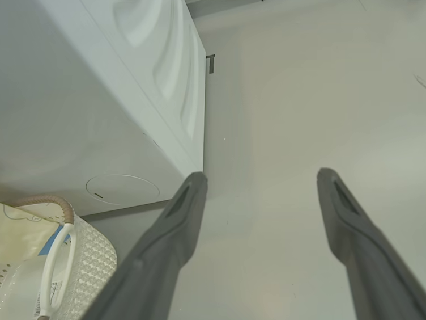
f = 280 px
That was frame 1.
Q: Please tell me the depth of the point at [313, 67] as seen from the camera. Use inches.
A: 24.3 inches
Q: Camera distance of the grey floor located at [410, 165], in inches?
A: 16.5 inches
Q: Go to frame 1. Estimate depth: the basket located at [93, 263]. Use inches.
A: 17.6 inches
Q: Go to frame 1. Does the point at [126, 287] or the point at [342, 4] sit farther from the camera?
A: The point at [342, 4]
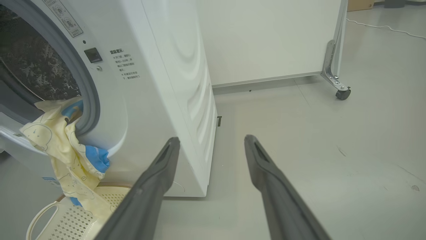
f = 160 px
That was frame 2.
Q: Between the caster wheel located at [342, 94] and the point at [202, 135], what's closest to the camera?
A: The point at [202, 135]
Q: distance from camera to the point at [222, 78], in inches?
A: 35.6 inches
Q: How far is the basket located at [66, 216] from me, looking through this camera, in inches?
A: 18.7 inches
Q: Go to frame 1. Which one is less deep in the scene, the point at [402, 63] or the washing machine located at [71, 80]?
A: The washing machine located at [71, 80]
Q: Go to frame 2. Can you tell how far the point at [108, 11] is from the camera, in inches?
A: 8.0 inches
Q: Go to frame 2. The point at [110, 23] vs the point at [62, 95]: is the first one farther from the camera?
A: No
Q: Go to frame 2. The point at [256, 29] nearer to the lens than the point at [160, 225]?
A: No
